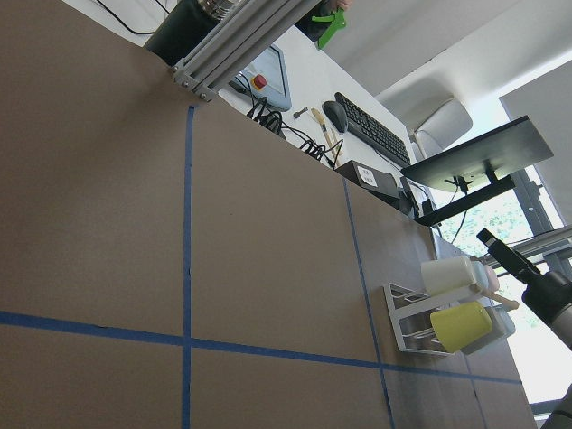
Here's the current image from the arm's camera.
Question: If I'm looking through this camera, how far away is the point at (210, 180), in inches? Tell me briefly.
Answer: Somewhere near 23 inches.

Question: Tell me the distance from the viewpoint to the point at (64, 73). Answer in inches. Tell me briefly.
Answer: Roughly 19 inches.

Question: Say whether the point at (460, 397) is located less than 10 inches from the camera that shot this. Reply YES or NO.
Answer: NO

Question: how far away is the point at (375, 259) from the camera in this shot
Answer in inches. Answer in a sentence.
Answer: I'd estimate 34 inches.

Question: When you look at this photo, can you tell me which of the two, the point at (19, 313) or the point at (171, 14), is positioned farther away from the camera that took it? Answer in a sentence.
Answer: The point at (171, 14) is the more distant one.

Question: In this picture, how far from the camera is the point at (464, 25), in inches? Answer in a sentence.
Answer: The camera is 85 inches from the point at (464, 25).

